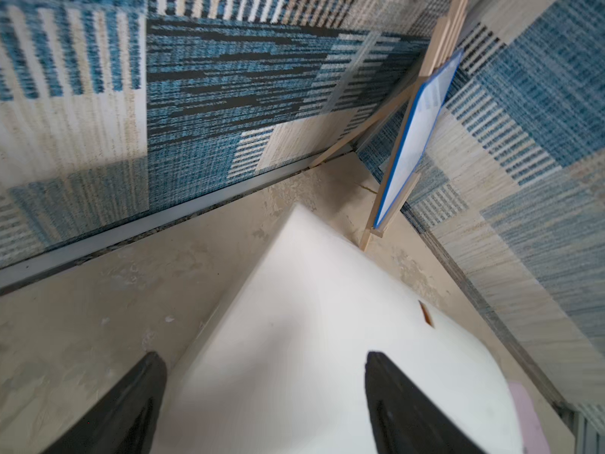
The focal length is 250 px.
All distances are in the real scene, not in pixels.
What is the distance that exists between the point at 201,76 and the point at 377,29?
281 millimetres

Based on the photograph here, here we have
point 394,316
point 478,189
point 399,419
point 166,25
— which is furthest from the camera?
point 478,189

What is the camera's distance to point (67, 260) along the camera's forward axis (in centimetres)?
28.1

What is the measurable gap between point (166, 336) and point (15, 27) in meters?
0.292

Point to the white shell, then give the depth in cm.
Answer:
(309,314), 12.2 cm

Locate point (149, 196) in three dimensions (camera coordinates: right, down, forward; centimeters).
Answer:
(-21.8, -4.0, 33.3)

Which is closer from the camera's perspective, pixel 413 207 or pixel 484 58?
pixel 484 58

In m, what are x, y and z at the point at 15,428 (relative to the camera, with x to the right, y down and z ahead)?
(-0.263, 0.174, 0.202)

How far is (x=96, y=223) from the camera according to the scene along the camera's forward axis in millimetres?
302

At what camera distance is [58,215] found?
0.251m

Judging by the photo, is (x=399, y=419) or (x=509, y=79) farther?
(x=509, y=79)

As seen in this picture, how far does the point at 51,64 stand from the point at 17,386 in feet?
0.914

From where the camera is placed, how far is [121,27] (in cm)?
16.6

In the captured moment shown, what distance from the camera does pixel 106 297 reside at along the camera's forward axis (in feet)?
0.916

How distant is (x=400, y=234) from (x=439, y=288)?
13.2 centimetres

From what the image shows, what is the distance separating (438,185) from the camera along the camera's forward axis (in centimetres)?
64.9

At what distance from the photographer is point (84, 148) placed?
0.215 m

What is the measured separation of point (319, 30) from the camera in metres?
0.304
